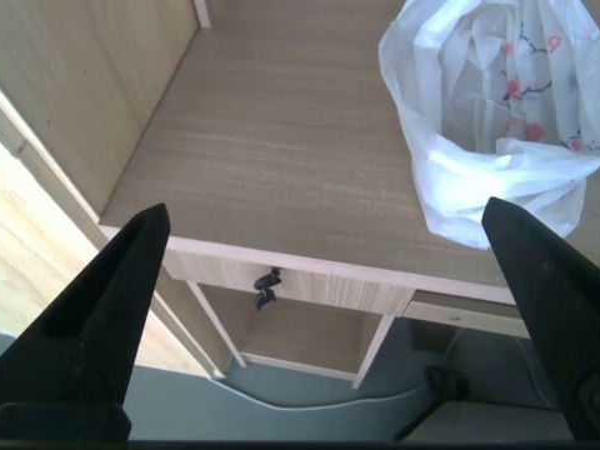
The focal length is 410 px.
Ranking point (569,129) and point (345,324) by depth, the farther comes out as point (345,324).
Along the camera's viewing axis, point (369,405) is ninety-two centimetres out.
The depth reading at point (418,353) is ninety-seven centimetres.
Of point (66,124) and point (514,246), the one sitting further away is point (66,124).
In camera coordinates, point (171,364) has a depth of eighty-five centimetres.
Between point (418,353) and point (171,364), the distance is fifty-six centimetres.
